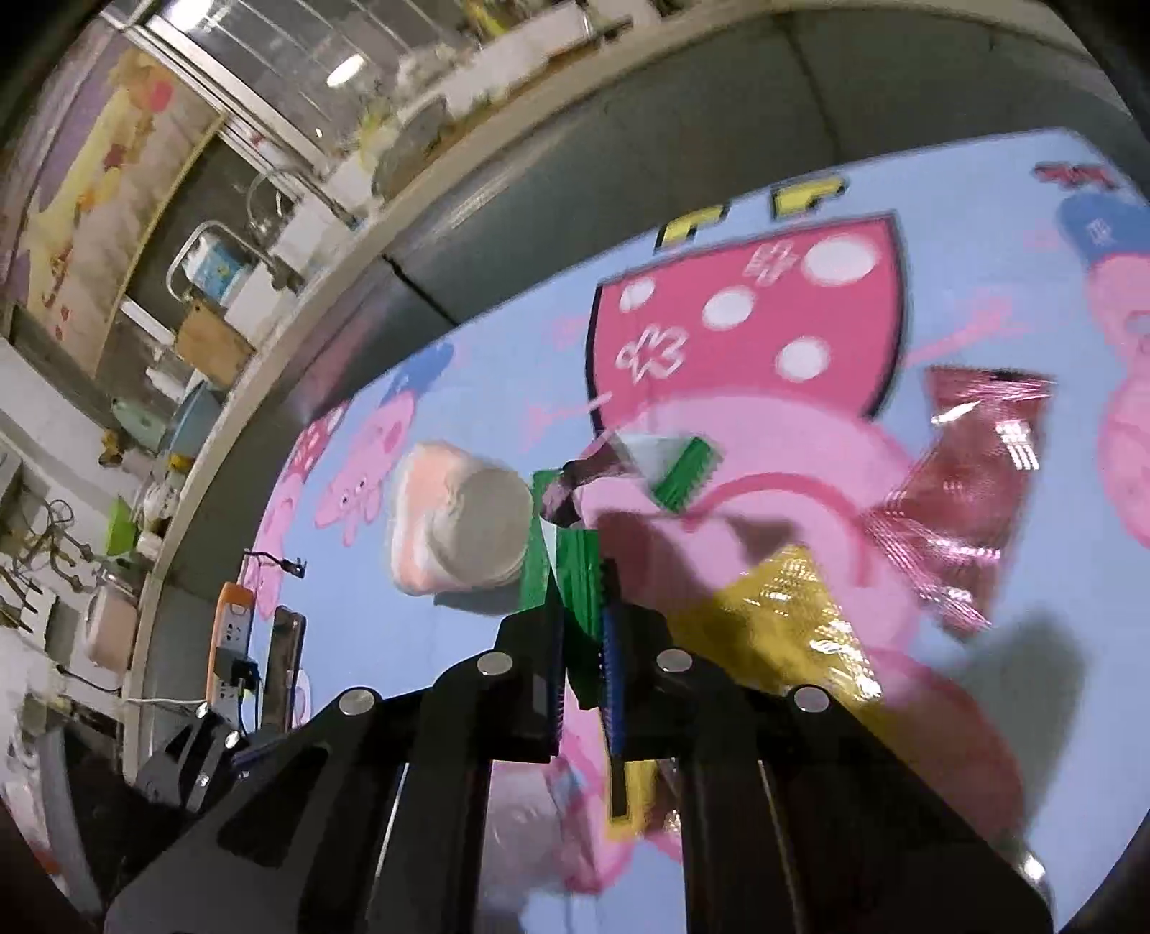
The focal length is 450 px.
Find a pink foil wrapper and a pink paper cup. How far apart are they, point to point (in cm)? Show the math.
Pink foil wrapper: at (956, 489), depth ≈ 10.3 cm
Pink paper cup: at (460, 524), depth ≈ 18.7 cm
Gap across the image ≈ 17.0 cm
Depth gap = 18.7 - 10.3 = 8.4 cm
Total distance = sqrt(gap across the image^2 + depth gap^2) = sqrt(17.0^2 + 8.4^2) = 19.0 cm
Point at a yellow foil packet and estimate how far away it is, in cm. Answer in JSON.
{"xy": [783, 611], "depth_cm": 13.6}
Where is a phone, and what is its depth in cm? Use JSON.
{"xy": [284, 660], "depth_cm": 33.6}
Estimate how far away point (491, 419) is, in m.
0.298
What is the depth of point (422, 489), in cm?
21.2
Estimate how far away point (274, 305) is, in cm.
93.8
